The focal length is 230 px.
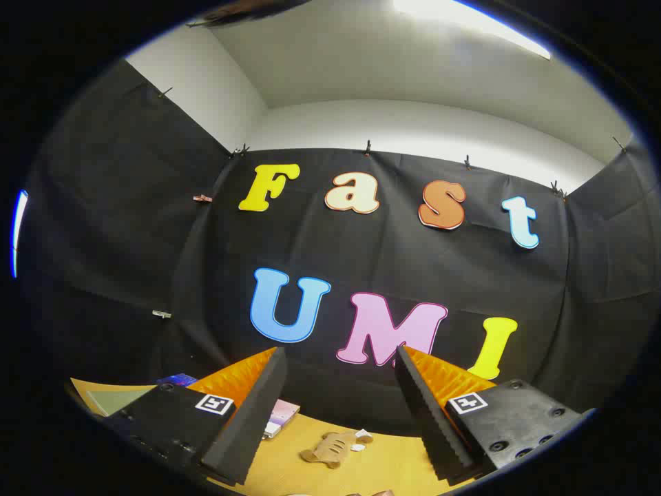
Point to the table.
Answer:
[381, 461]

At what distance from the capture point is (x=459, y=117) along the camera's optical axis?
1.18 meters

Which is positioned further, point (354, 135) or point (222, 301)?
point (354, 135)

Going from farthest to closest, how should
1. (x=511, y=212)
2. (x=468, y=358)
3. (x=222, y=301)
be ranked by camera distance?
(x=222, y=301) → (x=511, y=212) → (x=468, y=358)

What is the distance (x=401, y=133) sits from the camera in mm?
1213

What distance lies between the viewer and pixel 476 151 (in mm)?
1037

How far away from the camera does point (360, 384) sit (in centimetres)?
65.7

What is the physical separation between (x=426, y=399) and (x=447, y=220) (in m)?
0.86

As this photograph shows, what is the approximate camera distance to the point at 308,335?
2.519 ft

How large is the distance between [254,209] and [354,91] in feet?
4.61

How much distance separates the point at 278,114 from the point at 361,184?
4.602 ft

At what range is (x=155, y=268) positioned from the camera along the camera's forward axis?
85.2 centimetres

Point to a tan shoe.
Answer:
[329,449]

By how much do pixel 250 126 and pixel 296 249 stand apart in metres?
1.49

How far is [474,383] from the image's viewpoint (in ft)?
0.24

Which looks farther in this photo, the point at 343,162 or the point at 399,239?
the point at 343,162

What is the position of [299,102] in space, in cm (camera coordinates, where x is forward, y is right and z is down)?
(163.6, -31.1, -151.6)

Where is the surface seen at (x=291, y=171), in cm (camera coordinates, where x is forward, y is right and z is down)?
(108.2, -20.2, -44.9)

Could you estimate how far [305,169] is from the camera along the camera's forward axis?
1.06 meters
